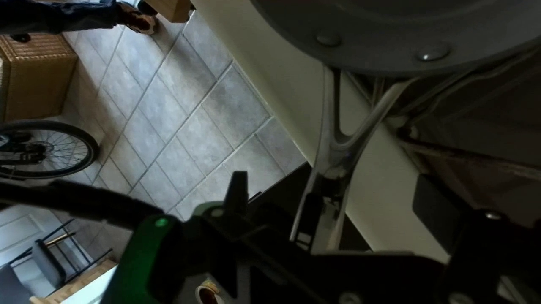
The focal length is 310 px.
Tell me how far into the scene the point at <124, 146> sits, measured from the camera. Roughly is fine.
approximately 2.37 m
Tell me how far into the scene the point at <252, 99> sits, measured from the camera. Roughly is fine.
approximately 1.54 m
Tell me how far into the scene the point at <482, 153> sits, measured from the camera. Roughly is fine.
approximately 0.21 m
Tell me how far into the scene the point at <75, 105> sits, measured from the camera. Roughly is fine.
approximately 2.51 m
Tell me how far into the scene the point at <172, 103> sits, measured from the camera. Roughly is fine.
approximately 1.88 m
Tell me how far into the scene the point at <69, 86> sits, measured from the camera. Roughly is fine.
approximately 2.44 m
